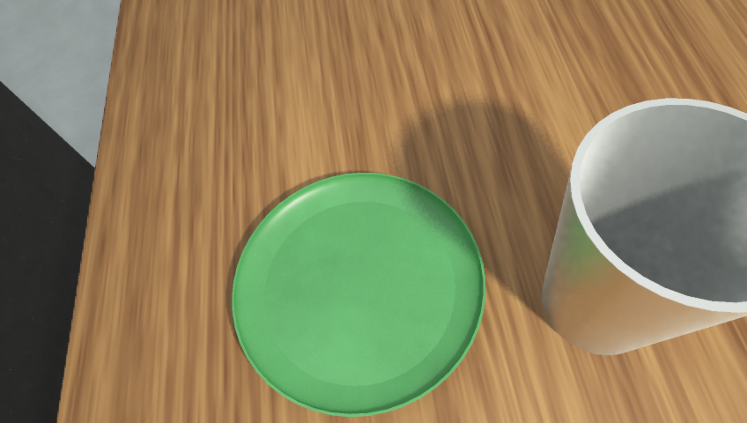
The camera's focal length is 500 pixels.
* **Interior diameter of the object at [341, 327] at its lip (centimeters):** 13.6
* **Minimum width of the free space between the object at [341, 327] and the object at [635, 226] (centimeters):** 2.9
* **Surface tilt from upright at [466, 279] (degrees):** 68
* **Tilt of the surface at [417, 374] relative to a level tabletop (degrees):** 20
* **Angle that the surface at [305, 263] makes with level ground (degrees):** 0
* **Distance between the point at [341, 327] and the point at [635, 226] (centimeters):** 15.7
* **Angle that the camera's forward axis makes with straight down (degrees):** 29
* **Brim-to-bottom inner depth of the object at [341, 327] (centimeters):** 0.9
